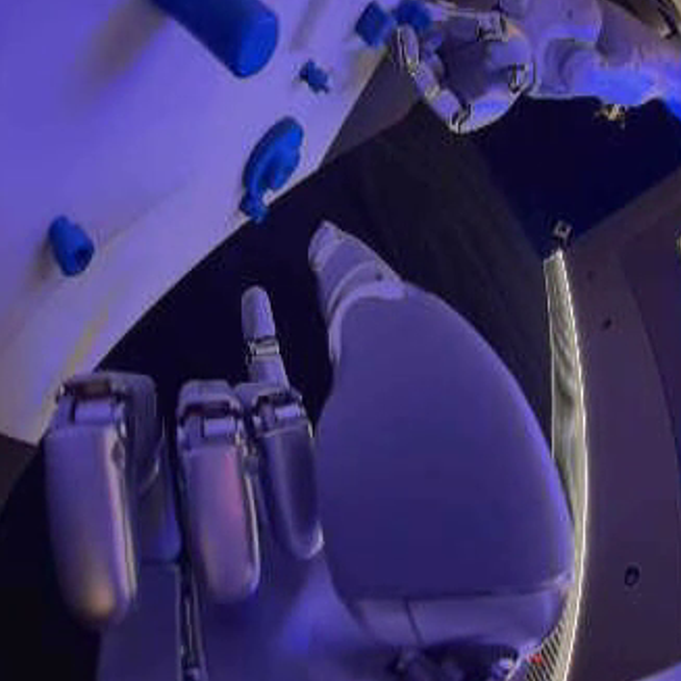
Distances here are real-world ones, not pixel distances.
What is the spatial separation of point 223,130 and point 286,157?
71mm

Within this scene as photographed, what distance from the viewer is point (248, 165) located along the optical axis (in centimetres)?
18.6

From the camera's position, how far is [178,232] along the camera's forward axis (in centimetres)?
16.5

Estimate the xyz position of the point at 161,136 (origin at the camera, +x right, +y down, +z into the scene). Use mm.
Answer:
(-76, -71, 95)

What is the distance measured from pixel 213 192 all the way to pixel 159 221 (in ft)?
0.156

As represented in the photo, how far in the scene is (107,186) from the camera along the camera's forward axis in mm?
84

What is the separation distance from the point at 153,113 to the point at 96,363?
0.156 meters

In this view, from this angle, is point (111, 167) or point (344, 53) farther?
point (344, 53)

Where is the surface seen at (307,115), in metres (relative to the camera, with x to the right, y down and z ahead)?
(-0.027, -0.153, 0.211)

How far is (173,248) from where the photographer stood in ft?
0.573

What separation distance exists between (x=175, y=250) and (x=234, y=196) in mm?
59

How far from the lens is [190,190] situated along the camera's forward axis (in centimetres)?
14.7

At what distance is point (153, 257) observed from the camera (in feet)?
0.513

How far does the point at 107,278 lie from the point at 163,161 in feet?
0.201

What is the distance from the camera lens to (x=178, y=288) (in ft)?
0.739

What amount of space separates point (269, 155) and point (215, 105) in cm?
7.5

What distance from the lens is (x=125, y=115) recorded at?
7.1 cm

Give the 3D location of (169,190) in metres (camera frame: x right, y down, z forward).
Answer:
(-0.091, -0.065, 0.127)

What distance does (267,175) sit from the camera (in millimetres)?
203
